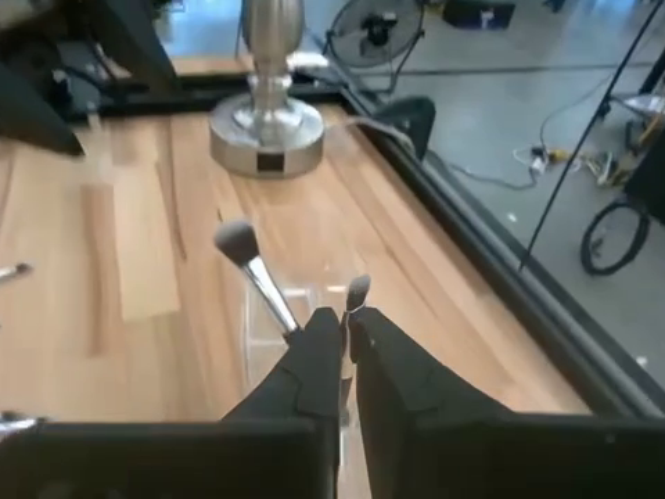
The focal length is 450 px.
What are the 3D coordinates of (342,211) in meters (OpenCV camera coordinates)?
(0.009, -0.037, 0.438)

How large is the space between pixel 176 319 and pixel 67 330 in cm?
7.4

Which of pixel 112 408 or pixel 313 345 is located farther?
pixel 112 408

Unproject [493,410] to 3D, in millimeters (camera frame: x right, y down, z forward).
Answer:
(22, 22, 62)

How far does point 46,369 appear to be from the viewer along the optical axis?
275 millimetres

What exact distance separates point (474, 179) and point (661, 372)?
1.02 metres

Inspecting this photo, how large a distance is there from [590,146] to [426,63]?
3.887ft

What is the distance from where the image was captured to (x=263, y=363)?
0.30m

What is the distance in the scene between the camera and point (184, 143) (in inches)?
19.32

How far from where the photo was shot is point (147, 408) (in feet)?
0.88

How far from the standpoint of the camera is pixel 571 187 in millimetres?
2193

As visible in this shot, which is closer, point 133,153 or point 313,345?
point 313,345

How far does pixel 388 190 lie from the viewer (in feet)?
1.56

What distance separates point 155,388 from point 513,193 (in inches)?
80.37

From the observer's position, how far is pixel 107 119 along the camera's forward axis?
0.51m

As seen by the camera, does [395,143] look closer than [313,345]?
No

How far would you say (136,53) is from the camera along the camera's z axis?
16.6 centimetres

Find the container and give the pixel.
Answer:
[263, 363]
